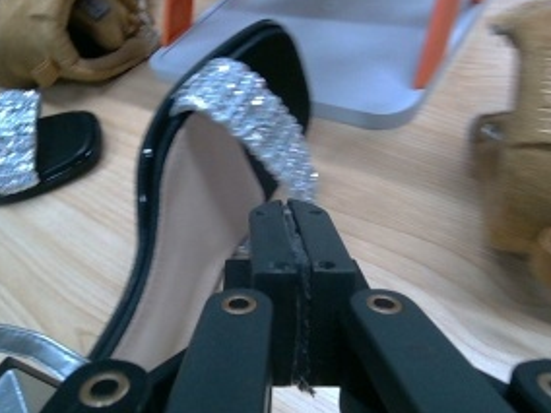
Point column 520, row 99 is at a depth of 151 mm.
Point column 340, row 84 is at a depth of 297 mm.
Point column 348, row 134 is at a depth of 276 mm.
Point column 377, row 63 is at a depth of 304 mm.
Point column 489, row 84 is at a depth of 279 mm.
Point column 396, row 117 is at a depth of 265 mm.
